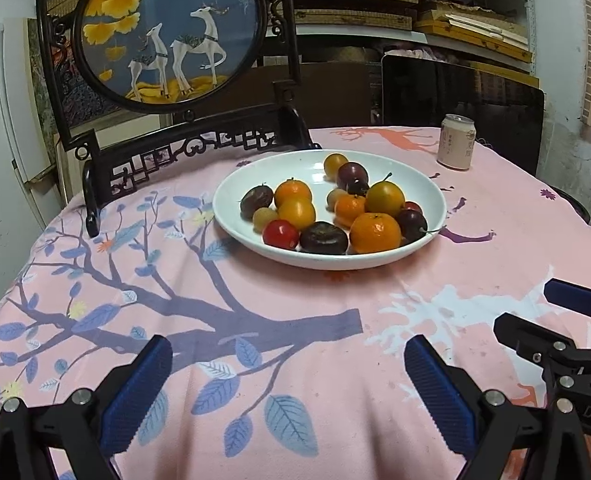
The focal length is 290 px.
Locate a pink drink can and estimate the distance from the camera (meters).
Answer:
[456, 143], 0.414 meters

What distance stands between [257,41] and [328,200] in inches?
12.30

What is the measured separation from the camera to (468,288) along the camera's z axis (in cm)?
22.4

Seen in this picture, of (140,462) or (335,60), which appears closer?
(140,462)

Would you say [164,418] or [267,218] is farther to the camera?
[267,218]

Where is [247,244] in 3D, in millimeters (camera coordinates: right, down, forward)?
(-39, 4, 235)

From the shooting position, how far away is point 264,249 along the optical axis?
0.225 meters

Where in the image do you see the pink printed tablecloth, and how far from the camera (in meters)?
(287,402), 0.157 meters

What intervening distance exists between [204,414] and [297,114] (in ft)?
1.498

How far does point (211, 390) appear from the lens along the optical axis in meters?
0.162

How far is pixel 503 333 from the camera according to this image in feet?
0.407

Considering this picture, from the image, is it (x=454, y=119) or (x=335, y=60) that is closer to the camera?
(x=454, y=119)

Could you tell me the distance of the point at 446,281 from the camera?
0.233 m

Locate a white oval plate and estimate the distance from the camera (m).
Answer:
[381,166], 0.382 m

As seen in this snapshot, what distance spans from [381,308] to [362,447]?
0.359 feet

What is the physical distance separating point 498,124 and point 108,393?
1615mm

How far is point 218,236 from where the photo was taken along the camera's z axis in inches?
11.50

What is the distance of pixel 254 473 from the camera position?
0.119m

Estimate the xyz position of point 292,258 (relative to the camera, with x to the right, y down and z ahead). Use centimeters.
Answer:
(-0.2, 1.4, 22.0)

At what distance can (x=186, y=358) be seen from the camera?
0.182m
